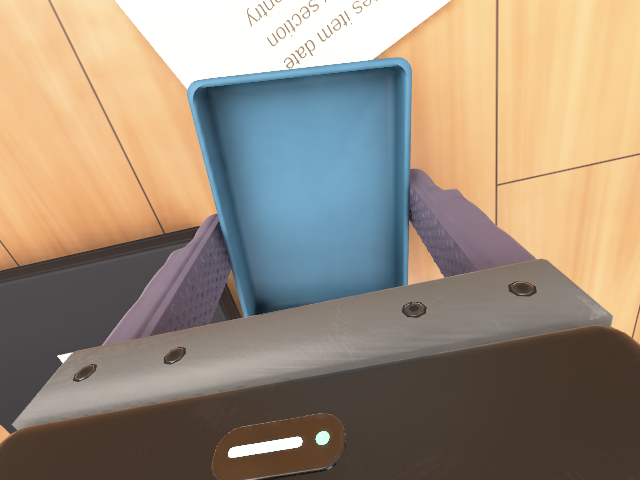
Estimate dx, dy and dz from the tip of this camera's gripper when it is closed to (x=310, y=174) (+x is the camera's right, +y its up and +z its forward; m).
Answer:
(-0.002, 0.018, -0.013)

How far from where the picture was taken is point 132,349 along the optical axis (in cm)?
7.8

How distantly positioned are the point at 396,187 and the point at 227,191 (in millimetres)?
84

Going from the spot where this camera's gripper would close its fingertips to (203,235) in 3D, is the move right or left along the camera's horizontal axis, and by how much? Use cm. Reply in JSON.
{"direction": "left", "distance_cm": 5.2}

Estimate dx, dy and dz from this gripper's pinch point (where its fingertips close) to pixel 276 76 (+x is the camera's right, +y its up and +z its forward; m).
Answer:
(-0.015, 0.049, -0.050)

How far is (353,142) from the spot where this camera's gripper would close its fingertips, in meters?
0.04

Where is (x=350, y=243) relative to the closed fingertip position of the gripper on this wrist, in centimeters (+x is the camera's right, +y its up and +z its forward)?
(1.9, -1.6, 0.5)

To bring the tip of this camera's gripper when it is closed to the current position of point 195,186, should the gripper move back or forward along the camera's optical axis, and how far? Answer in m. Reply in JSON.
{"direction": "forward", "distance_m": 0.053}

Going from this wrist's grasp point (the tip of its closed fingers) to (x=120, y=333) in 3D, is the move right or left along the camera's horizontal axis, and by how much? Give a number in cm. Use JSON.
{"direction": "left", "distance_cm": 5.8}

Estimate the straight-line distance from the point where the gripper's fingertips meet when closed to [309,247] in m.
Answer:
0.02

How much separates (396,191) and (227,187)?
85 mm

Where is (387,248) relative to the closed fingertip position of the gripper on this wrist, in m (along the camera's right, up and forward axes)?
(0.040, -0.019, 0.007)

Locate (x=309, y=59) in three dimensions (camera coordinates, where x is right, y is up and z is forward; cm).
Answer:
(-0.6, 10.5, 20.1)

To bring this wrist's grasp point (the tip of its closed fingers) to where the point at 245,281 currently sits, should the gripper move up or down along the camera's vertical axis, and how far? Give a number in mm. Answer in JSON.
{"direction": "down", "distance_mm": 37}

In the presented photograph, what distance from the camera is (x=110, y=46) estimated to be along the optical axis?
0.20 m

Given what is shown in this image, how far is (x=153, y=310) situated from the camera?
11.1 centimetres

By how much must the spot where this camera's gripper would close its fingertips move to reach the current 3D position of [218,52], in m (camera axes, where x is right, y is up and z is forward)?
(-0.056, 0.093, 0.013)

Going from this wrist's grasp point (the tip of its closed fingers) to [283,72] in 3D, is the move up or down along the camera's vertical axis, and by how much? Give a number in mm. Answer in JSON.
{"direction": "up", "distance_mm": 51}

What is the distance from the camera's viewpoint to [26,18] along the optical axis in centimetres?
19.2

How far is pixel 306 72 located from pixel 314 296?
123 mm
